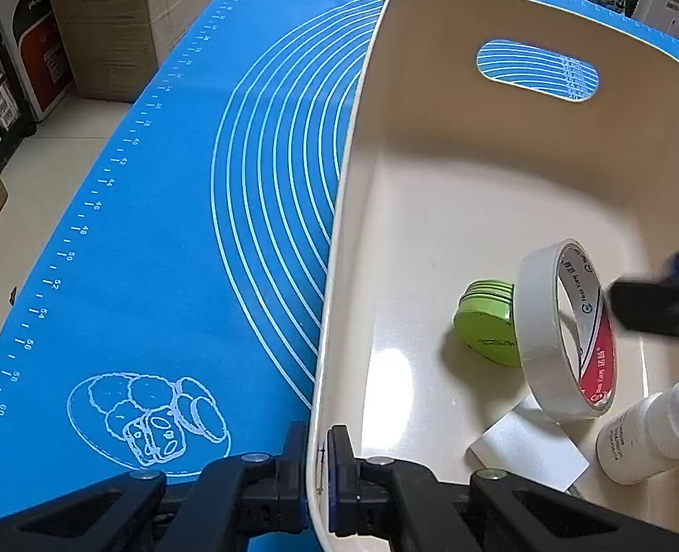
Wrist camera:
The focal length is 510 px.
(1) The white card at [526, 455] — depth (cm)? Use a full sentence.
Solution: Relative to the camera, the white card at [526, 455] sits at a depth of 20.6cm.
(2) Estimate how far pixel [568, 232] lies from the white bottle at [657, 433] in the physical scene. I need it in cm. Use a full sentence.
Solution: In the real scene, the white bottle at [657, 433] and pixel [568, 232] are separated by 15.8cm, point to point.
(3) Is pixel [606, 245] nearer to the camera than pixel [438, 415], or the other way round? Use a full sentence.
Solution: Out of pixel [438, 415] and pixel [606, 245], closest to the camera is pixel [438, 415].
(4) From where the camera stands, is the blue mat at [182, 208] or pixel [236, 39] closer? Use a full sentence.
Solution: For the blue mat at [182, 208] versus pixel [236, 39], closer to the camera is the blue mat at [182, 208].
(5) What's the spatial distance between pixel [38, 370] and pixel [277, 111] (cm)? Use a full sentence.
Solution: The distance of pixel [38, 370] from pixel [277, 111] is about 23.4cm.
